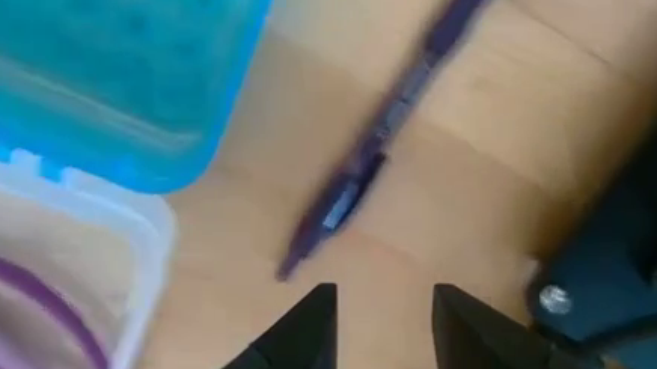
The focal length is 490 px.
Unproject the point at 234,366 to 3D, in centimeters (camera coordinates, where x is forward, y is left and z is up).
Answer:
(6.5, 1.3, -2.5)

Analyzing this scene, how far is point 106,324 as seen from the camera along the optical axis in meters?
0.190

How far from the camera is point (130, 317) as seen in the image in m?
0.189

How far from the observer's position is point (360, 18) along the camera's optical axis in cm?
15.8

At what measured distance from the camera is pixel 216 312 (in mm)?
189

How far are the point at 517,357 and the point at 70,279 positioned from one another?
0.171 metres

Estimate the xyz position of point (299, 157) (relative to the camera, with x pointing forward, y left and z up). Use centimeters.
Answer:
(17.1, 1.0, 0.9)

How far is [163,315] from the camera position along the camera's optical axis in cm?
18.9

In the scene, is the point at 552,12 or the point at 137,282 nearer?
the point at 552,12

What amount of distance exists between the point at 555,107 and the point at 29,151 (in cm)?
17.5

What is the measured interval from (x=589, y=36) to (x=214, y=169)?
0.132 m

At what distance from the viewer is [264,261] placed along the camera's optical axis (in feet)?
0.598

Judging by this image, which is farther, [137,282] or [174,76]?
[137,282]

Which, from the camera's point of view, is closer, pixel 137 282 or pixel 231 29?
pixel 231 29

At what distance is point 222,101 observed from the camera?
165 millimetres

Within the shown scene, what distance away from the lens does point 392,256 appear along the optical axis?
181mm

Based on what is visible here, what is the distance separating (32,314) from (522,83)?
0.648 ft

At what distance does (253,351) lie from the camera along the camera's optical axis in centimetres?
7.0

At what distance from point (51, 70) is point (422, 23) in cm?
12.0

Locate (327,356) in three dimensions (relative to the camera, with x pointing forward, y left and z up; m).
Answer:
(0.079, 0.000, -0.028)

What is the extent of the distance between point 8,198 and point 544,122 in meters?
0.189
